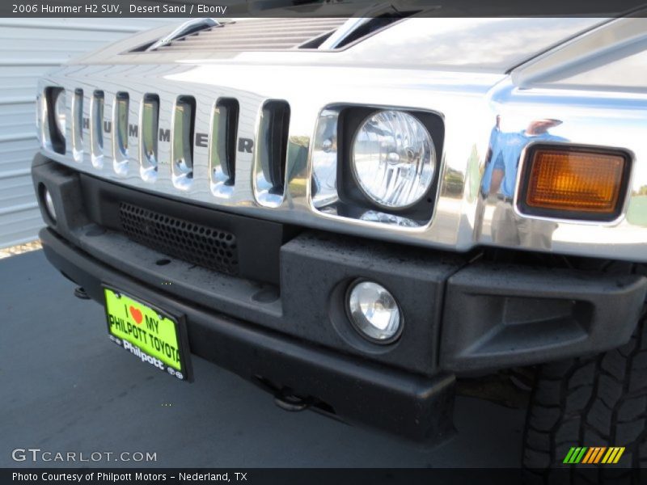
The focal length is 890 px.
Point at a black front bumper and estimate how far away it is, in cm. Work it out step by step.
Pixel: (286, 358)
Edges: (47, 258), (451, 429)
Span in the image = sqrt((451 - 47)^2 + (429 - 258)^2) = 439 px
Actual span ≈ 95.9 cm
Depth = focal length * actual span / span in the image = 890 * 95.9 / 439 = 194.4 cm
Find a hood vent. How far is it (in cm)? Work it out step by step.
Pixel: (255, 35)
Edges: (149, 48), (344, 21)
Span in the image = sqrt((344 - 149)^2 + (48 - 21)^2) = 197 px
Actual span ≈ 51.9 cm
Depth = focal length * actual span / span in the image = 890 * 51.9 / 197 = 234.5 cm
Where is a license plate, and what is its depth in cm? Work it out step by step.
Pixel: (148, 333)
Edges: (103, 293), (192, 376)
Span in the image = sqrt((192 - 103)^2 + (376 - 293)^2) = 122 px
Actual span ≈ 31.1 cm
Depth = focal length * actual span / span in the image = 890 * 31.1 / 122 = 226.9 cm
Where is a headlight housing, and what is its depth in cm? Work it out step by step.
Pixel: (393, 158)
Edges: (386, 111), (401, 208)
Span in the image = sqrt((401 - 386)^2 + (208 - 111)^2) = 98 px
Actual span ≈ 20.0 cm
Depth = focal length * actual span / span in the image = 890 * 20.0 / 98 = 181.6 cm
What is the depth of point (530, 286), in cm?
171.9
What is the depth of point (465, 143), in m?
1.71
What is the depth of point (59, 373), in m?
3.01
